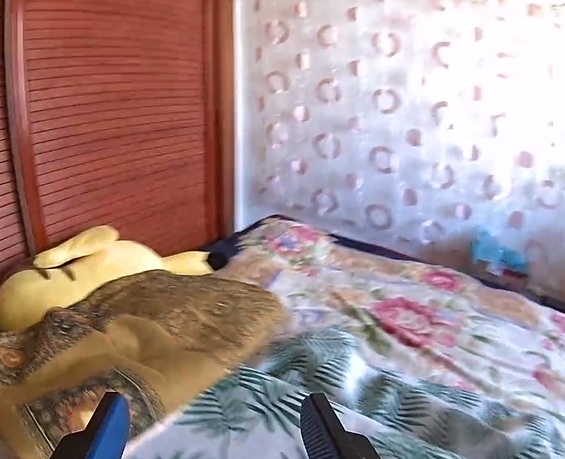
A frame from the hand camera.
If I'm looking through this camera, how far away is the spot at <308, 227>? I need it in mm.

It's roughly 1467 mm from the lens.

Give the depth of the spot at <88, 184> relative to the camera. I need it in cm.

Its depth is about 80.9 cm.

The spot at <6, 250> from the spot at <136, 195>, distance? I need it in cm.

Close to 39.1 cm.

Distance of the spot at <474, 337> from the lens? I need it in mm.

Looks like 924 mm.

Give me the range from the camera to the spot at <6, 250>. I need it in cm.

64.9 cm from the camera.

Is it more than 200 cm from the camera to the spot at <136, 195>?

No

